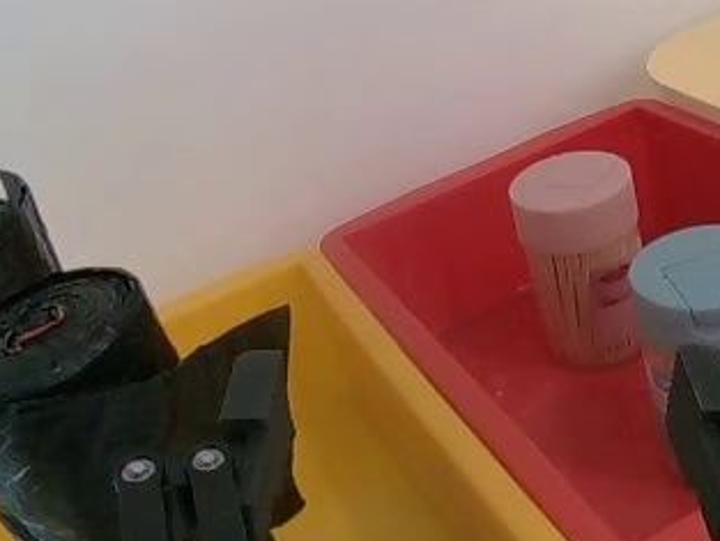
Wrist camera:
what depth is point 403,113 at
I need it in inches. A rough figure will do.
19
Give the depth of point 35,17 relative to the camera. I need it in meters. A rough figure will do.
0.40
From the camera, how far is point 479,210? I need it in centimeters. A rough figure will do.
43
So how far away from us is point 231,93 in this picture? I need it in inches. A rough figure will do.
17
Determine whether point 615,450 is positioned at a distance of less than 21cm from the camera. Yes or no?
No.
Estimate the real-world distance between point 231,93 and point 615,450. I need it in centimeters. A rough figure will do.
24
